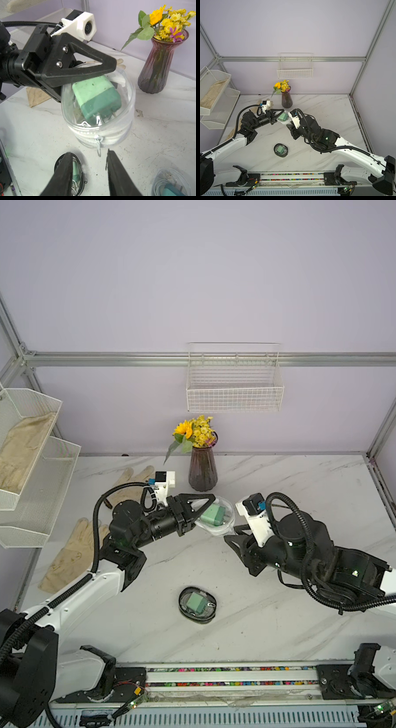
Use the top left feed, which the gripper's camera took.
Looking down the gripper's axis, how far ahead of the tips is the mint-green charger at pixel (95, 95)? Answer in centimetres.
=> Approximately 3.9 cm.
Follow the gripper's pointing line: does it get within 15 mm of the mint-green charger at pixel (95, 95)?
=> No.
